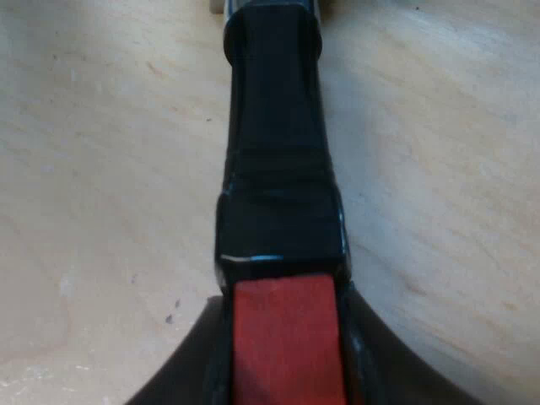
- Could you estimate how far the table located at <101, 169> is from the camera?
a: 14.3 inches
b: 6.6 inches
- b
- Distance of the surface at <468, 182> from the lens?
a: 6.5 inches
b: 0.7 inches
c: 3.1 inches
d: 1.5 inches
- a
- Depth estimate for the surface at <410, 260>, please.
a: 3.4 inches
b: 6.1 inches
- b
